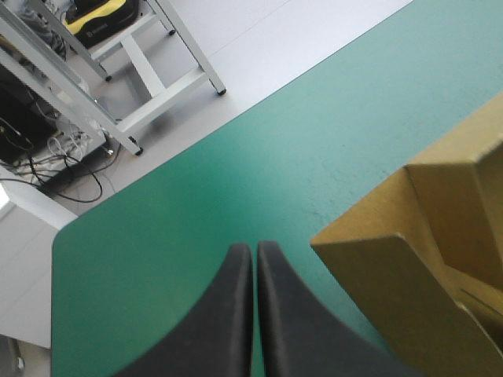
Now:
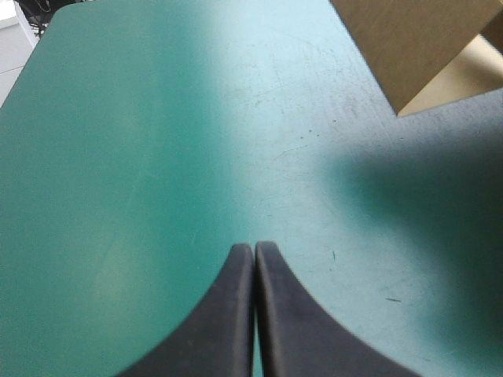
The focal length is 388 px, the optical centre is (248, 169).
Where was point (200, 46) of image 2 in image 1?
hidden
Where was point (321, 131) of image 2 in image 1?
out of view
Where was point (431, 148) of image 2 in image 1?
out of view
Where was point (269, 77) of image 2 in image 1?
hidden
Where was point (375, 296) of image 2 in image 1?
out of view
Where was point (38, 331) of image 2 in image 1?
out of view
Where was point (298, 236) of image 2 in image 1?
out of view
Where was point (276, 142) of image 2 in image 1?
out of view
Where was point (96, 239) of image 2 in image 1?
out of view
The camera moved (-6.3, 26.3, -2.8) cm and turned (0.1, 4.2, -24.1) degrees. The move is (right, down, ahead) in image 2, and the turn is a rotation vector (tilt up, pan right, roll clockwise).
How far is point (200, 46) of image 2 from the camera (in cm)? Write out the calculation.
Match in image 1: hidden, so can't triangulate
Estimated depth ~ 48.8 cm
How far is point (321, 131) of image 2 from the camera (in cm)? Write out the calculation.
Match in image 1: out of view, so can't triangulate
Estimated depth ~ 36.2 cm
